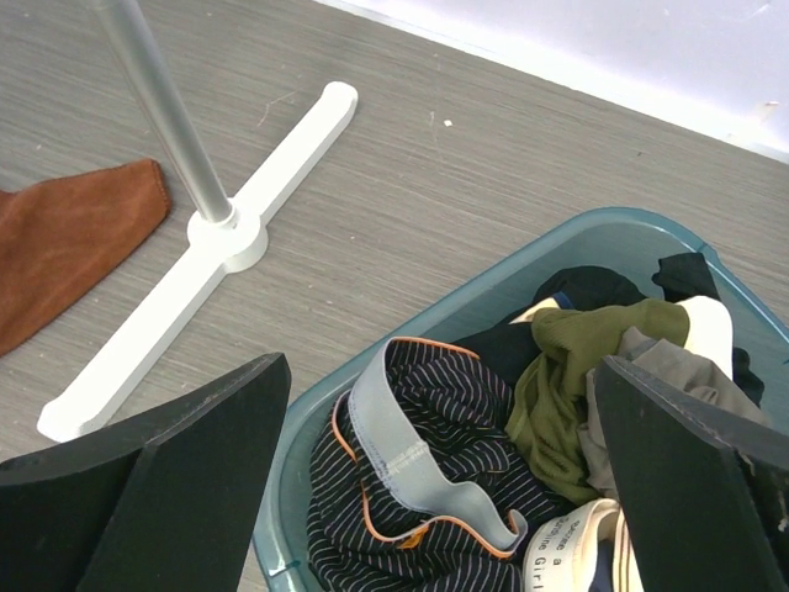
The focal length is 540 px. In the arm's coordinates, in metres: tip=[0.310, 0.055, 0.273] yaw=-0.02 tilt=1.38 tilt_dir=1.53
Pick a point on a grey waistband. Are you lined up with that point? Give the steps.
Grey waistband: pixel (427, 493)
Going straight down, the gripper lands at: (407, 472)
Gap right in the picture ≈ 0.010 m
Gap up in the picture ≈ -0.009 m
Picture right, in the arm's axes = (cos(yaw), sin(yaw)) = (cos(-0.02), sin(-0.02)) = (1.000, -0.020)
Picture up, in the arm's axes = (-sin(yaw), cos(yaw)) = (0.020, 1.000)
Move = gap right × picture right + gap up × picture up = 0.010 × (1.000, -0.020) + (-0.009) × (0.020, 1.000) = (0.010, -0.009) m
Target = tip + move = (0.310, 0.055) + (0.010, -0.009) = (0.320, 0.046) m
Distance to move = √(0.010² + (-0.009)²) = 0.013 m
Lined up (within 0.02 m)? 0.013 < 0.02, so yes
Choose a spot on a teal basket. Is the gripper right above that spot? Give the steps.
Teal basket: pixel (619, 239)
Going straight down, the gripper lands at: (407, 472)
Gap right in the picture ≈ 0.157 m
Gap up in the picture ≈ 0.183 m
Picture right, in the arm's axes = (cos(yaw), sin(yaw)) = (cos(-0.02), sin(-0.02)) = (1.000, -0.020)
Picture up, in the arm's axes = (-sin(yaw), cos(yaw)) = (0.020, 1.000)
Move = gap right × picture right + gap up × picture up = 0.157 × (1.000, -0.020) + 0.183 × (0.020, 1.000) = (0.161, 0.180) m
Target = tip + move = (0.310, 0.055) + (0.161, 0.180) = (0.471, 0.235) m
Distance to move = √(0.161² + 0.180²) = 0.241 m
Lined up (within 0.02 m)? 0.241 ≥ 0.02, so no
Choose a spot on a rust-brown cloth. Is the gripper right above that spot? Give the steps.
Rust-brown cloth: pixel (28, 246)
Going straight down, the gripper lands at: (407, 472)
Gap right in the picture ≈ -0.295 m
Gap up in the picture ≈ 0.179 m
Picture right, in the arm's axes = (cos(yaw), sin(yaw)) = (cos(-0.02), sin(-0.02)) = (1.000, -0.020)
Picture up, in the arm's axes = (-sin(yaw), cos(yaw)) = (0.020, 1.000)
Move = gap right × picture right + gap up × picture up = -0.295 × (1.000, -0.020) + 0.179 × (0.020, 1.000) = (-0.291, 0.185) m
Target = tip + move = (0.310, 0.055) + (-0.291, 0.185) = (0.019, 0.240) m
Distance to move = √((-0.291)² + 0.185²) = 0.345 m
Lined up (within 0.02 m)? 0.345 ≥ 0.02, so no
